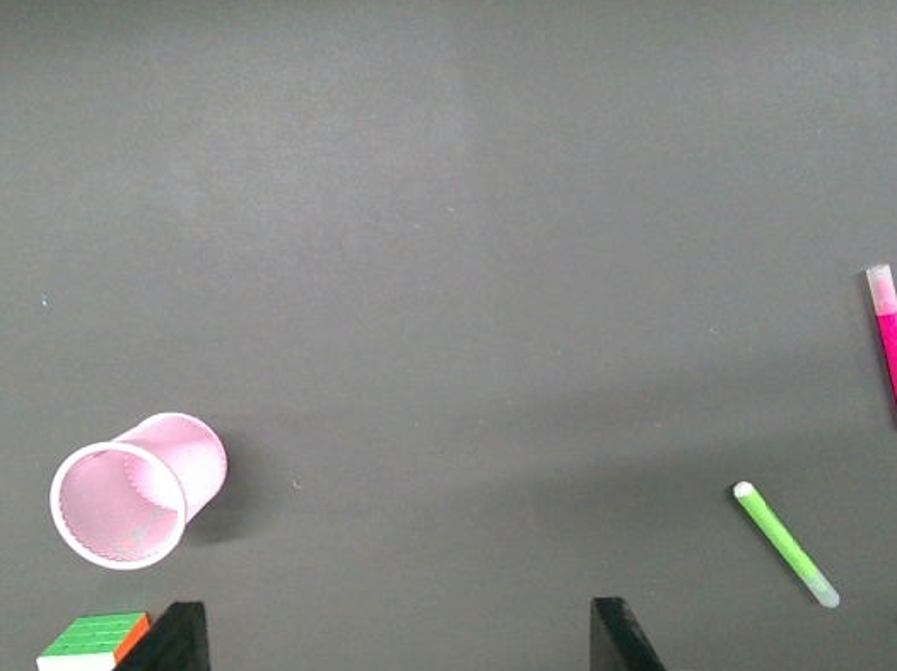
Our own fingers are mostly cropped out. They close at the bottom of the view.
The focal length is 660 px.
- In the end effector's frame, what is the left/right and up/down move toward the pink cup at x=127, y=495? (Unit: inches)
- Shift 9.1 inches left and 1.8 inches down.
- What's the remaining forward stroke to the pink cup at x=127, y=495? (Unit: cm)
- Estimated 33.7 centimeters.
